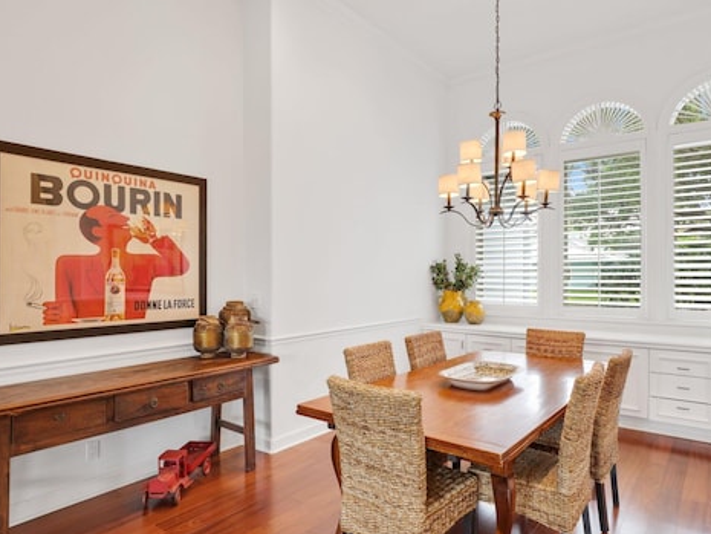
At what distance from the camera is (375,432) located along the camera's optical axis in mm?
1890

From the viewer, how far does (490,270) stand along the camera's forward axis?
560 cm

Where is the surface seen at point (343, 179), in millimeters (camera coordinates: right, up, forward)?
(-104, 785, 4493)

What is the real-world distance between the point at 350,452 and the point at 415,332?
3.47m

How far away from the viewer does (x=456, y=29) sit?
4.75 metres

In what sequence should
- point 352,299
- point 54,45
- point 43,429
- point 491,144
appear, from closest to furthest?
1. point 43,429
2. point 54,45
3. point 352,299
4. point 491,144

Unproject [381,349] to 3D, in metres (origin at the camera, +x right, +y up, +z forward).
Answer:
(0.16, -0.51, 3.01)

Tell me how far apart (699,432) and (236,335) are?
3.79 meters

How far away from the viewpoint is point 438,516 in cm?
196

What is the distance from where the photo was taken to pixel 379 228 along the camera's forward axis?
494 cm

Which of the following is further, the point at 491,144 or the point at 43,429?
the point at 491,144

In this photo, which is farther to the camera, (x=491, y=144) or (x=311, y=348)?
(x=491, y=144)

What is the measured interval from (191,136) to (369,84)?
6.24 feet

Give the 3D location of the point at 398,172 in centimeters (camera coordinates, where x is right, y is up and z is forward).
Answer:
(46, 100, 521)

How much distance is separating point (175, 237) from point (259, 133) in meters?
1.05

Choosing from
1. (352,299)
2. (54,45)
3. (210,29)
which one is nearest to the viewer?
(54,45)

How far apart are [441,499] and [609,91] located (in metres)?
4.45

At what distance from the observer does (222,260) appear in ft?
12.7

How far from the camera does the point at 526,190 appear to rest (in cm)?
287

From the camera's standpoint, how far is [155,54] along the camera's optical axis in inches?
137

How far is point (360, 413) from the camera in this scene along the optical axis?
6.26ft

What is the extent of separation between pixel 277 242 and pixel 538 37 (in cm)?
332
